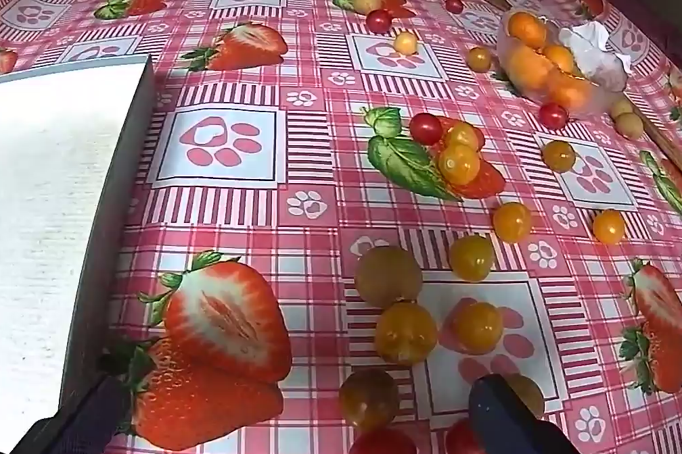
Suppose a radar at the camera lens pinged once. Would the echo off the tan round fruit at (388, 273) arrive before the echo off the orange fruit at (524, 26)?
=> Yes.
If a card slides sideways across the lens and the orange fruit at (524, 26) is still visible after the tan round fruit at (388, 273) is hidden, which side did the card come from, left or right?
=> Left.
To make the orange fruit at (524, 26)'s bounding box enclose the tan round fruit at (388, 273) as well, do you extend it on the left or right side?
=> Left.
